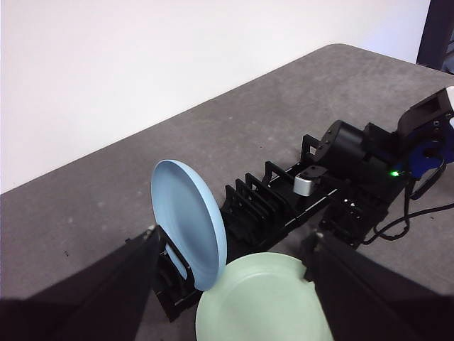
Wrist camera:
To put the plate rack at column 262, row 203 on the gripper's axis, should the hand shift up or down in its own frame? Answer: Down.
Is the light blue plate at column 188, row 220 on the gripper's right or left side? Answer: Left.
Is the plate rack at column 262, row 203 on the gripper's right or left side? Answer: Right.
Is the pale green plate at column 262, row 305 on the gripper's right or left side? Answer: Right.
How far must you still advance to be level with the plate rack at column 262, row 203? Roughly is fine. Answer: 37 cm.
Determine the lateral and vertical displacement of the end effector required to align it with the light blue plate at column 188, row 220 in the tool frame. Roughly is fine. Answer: 7 cm left / 18 cm down.
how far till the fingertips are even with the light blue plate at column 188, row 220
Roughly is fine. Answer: 34 cm.
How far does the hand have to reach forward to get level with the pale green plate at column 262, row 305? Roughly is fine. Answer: 27 cm.
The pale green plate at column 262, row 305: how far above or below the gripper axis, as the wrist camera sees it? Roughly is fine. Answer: 28 cm down.
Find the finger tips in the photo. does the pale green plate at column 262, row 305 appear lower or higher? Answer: Lower.
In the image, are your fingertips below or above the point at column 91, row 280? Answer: Above.
